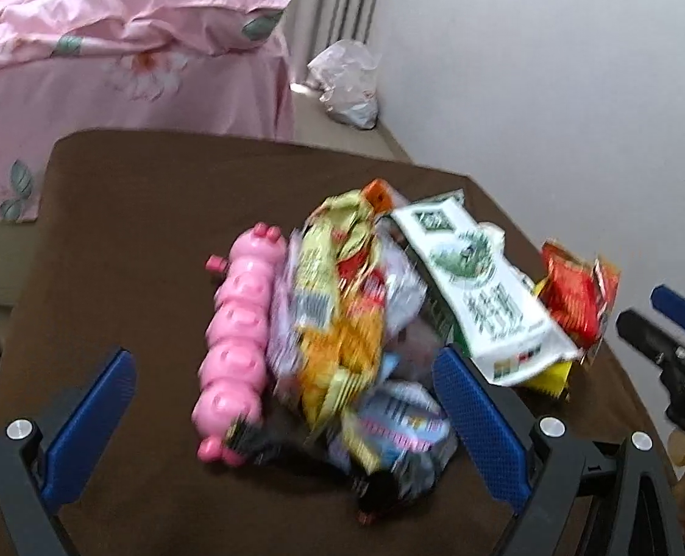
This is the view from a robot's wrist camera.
Estimate the distance from the camera to the spot at (177, 226).
1: 12.0 cm
2: 5.7 cm
3: 25.2 cm
3
Could you estimate how far the spot at (197, 212) is from the camera?
1: 27.1 cm
2: 39.5 cm
1
What's the camera's distance to the spot at (110, 485)?
1: 12.2 cm
2: 5.6 cm
1
